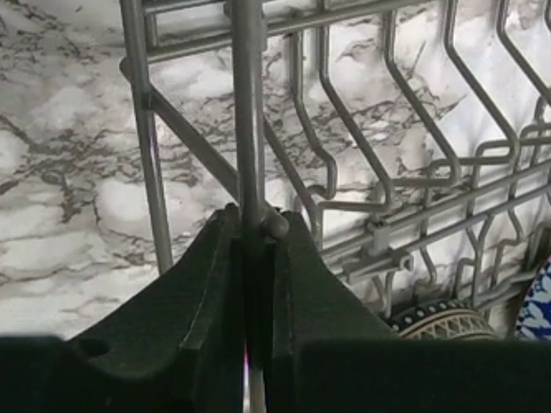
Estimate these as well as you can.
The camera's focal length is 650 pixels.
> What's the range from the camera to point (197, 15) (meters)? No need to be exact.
0.19 m.
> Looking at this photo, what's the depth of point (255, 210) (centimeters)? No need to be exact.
12 cm.
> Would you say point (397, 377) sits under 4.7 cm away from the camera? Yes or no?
Yes.
